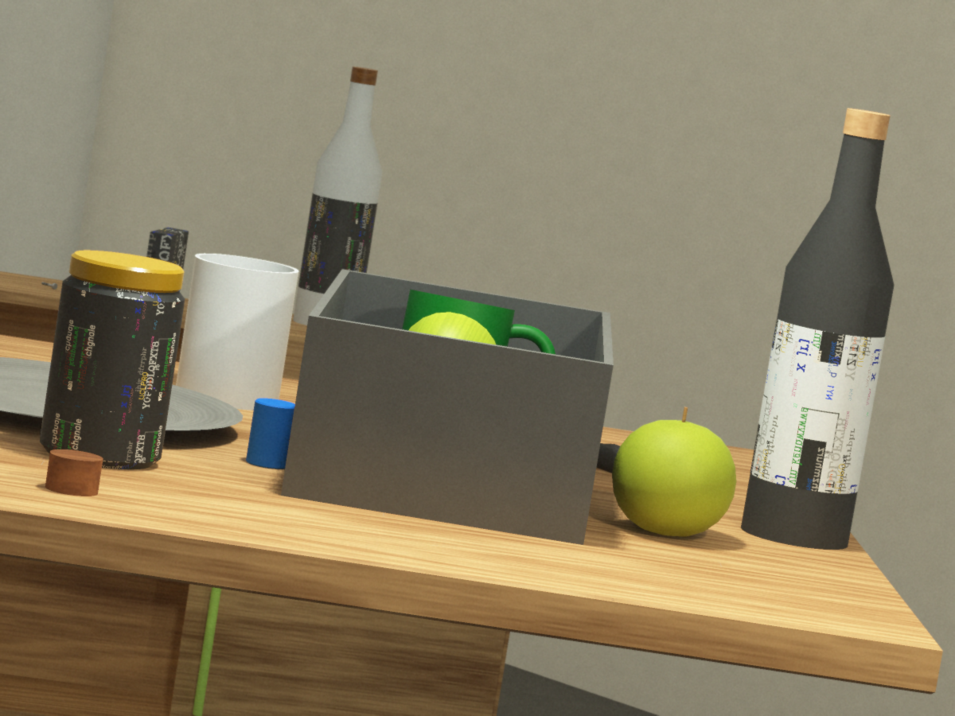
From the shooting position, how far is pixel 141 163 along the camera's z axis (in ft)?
20.097

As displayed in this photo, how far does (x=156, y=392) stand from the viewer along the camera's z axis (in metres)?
2.183

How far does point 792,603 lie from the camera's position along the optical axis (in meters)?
2.096

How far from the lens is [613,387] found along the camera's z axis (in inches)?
214.76

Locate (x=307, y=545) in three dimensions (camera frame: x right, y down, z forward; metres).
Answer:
(-0.103, 0.114, 2.032)

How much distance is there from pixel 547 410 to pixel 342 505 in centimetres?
14.8

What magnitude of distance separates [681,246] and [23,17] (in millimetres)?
1378

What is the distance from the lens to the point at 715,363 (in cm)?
532.8

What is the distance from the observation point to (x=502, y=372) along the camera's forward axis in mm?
2167

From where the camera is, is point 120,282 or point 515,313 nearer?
point 120,282

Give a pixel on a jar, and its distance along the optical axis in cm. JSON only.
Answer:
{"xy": [114, 358], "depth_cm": 216.3}

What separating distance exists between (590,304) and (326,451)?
10.896 ft

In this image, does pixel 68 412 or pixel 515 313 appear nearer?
pixel 68 412

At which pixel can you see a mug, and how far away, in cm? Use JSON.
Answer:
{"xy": [237, 328], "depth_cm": 249.8}

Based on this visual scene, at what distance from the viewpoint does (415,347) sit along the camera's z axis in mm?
2167

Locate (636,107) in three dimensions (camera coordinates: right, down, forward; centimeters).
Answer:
(25.8, -40.6, 542.4)

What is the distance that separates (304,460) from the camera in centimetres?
217.8

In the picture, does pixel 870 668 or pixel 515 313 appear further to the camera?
pixel 515 313

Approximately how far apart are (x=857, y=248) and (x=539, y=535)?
310 millimetres
